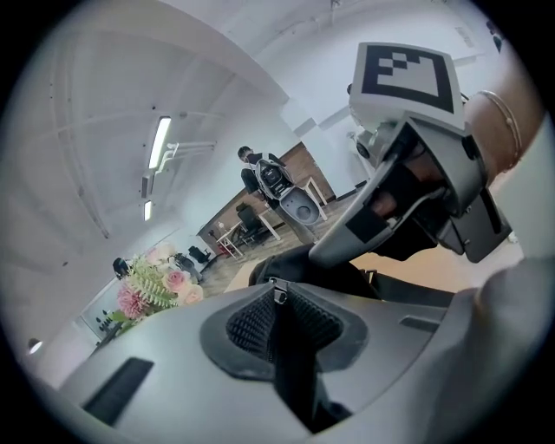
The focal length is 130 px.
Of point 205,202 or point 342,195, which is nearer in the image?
point 342,195

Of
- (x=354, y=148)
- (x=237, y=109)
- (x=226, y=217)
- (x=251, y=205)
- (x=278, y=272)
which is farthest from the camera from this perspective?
(x=226, y=217)

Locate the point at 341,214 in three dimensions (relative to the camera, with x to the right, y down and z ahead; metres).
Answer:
(1.050, -0.081, 2.032)

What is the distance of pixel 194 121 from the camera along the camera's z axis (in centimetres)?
207.0

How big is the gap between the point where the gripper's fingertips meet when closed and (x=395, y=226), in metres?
0.093

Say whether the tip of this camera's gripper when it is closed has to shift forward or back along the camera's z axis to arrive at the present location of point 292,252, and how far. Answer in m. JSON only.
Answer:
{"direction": "forward", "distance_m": 0.024}

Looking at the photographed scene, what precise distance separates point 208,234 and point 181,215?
1.423 meters

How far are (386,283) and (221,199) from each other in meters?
3.896

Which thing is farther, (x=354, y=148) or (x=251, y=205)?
(x=251, y=205)

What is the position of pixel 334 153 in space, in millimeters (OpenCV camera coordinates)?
(1034, -1201, 2132)

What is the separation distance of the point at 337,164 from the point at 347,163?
0.631 ft

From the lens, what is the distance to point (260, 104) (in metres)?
2.118

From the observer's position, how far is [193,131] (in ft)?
7.539

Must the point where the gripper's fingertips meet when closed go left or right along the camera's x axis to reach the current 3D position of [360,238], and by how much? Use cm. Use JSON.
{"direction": "right", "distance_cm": 4.5}

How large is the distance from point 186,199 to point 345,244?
5.069 metres

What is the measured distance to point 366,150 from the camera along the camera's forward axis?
0.317 ft

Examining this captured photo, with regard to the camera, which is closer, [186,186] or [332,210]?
[332,210]

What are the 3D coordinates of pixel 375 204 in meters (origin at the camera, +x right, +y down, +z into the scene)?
(0.058, -0.009, 0.067)

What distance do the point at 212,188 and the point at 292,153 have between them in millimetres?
2402

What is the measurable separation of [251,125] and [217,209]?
2539mm

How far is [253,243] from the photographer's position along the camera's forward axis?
371.6 centimetres

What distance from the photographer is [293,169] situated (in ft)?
8.774

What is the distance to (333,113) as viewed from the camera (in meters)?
1.808

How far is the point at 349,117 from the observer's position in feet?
5.821

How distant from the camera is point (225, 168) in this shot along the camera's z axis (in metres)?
3.045

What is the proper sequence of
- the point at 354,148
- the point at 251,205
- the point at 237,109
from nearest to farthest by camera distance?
the point at 354,148 < the point at 237,109 < the point at 251,205

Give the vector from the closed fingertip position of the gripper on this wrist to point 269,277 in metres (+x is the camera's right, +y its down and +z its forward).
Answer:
(-0.016, 0.004, 0.011)
